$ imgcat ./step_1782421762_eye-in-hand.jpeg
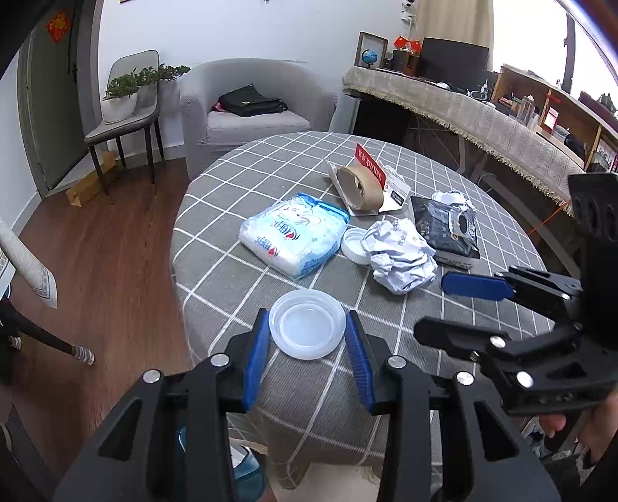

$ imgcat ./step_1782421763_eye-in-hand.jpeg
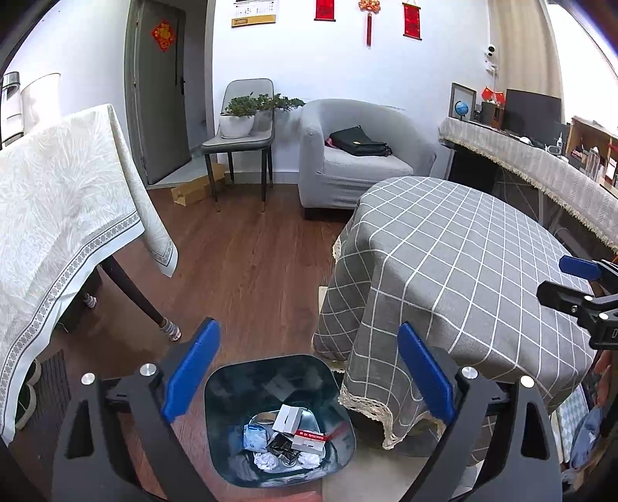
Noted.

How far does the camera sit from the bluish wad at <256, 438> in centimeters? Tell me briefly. Looks like 42.9 cm.
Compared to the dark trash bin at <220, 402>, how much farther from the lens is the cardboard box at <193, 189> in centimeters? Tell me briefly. I'd say 112.3 cm.
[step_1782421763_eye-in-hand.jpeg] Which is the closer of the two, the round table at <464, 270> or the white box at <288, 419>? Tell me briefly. the round table
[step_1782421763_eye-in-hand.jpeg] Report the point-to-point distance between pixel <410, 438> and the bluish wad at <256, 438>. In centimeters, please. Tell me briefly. The distance is about 35.4 cm.
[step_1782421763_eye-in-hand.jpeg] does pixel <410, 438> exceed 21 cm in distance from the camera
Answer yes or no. Yes.
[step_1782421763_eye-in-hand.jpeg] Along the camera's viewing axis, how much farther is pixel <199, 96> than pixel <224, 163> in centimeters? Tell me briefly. Around 41.2 cm deeper.
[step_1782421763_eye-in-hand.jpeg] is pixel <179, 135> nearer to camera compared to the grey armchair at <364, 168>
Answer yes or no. No.
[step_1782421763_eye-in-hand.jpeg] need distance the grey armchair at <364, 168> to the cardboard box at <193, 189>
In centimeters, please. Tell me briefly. The distance is about 115.6 cm.
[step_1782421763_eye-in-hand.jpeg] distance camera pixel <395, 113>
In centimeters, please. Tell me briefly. Looks like 124.1 cm.
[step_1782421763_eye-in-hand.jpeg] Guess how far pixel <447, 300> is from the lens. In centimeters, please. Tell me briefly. 18.4 cm from the camera.
